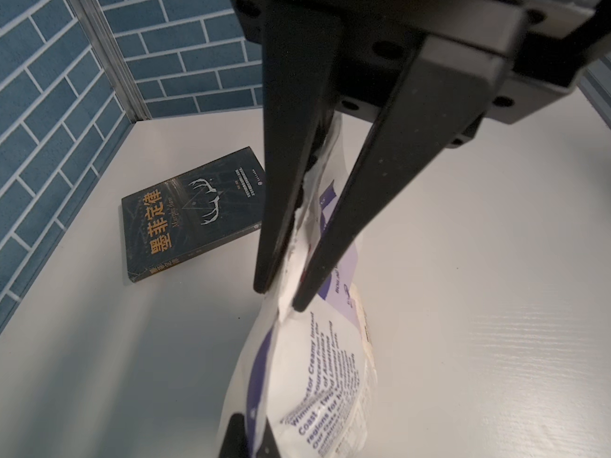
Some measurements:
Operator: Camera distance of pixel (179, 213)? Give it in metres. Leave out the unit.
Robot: 0.398
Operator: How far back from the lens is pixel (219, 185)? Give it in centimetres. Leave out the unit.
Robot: 42.4
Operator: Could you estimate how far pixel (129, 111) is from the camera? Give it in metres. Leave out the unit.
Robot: 0.575
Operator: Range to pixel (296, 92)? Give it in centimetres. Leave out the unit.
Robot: 8.2
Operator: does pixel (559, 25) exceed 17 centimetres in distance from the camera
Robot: No
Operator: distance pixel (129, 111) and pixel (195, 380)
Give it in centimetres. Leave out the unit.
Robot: 52.1
